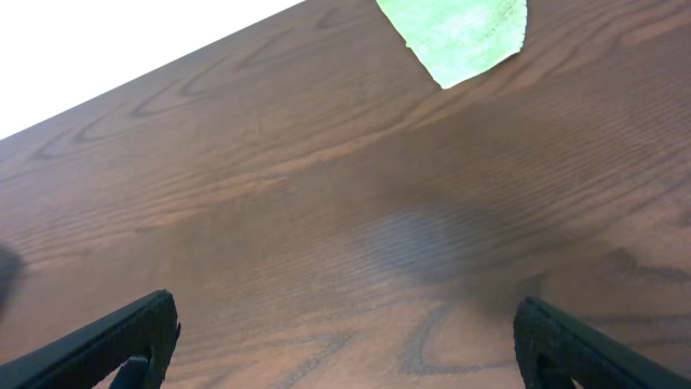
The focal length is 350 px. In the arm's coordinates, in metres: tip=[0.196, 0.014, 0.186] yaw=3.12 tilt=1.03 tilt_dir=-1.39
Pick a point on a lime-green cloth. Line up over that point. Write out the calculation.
Lime-green cloth: pixel (461, 34)
Spot straight below the gripper: (432, 380)
Gap right in the image ~ 0.083 m
Gap up in the image ~ 0.359 m
Image right, in the arm's axes = (cos(yaw), sin(yaw)) = (cos(3.12), sin(3.12)) = (-1.000, 0.022)
Image up, in the arm's axes = (-sin(yaw), cos(yaw)) = (-0.022, -1.000)
Move = gap right * image right + gap up * image up = 0.083 * (-1.000, 0.022) + 0.359 * (-0.022, -1.000) = (-0.091, -0.357) m
Goal = tip + move = (0.196, 0.014) + (-0.091, -0.357) = (0.105, -0.343) m
Length of the move = sqrt((-0.091)**2 + (-0.357)**2) = 0.368 m
Lined up to begin with (within 0.02 m)? 0.368 >= 0.02, so no
